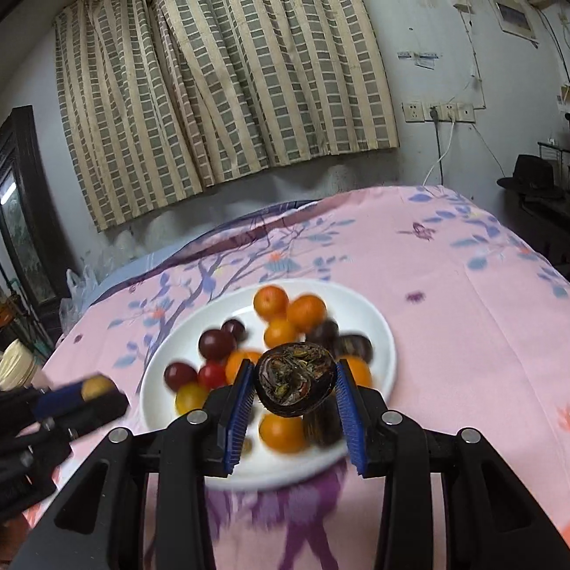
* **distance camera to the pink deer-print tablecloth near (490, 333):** 22.2 cm
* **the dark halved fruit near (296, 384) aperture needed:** 3.7 cm
